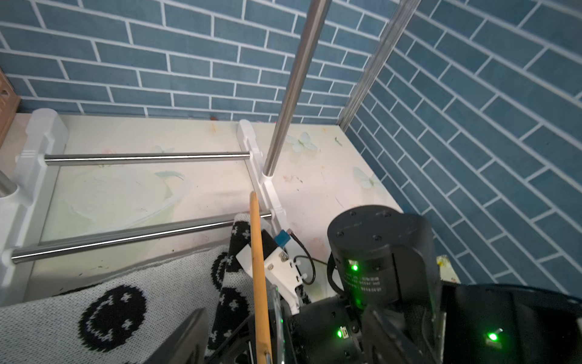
lens-to-surface at (477, 319) distance ... 13.8 cm.
lens-to-surface at (320, 77) distance ... 62.4 cm.
lens-to-surface at (414, 45) distance ... 54.6 cm.
